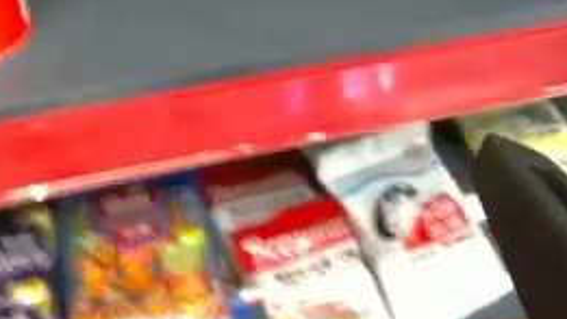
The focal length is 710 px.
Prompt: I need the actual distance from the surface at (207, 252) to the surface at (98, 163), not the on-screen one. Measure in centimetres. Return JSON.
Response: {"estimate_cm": 39.7}

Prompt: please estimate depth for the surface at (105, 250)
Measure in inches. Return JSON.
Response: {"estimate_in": 27.5}

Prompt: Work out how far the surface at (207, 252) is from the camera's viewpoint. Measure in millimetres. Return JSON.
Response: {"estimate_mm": 718}

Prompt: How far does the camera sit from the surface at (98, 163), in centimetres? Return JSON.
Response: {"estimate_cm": 33.3}

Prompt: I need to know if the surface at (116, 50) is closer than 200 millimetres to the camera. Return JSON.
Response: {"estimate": false}

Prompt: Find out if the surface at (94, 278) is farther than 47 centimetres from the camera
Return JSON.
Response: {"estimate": true}

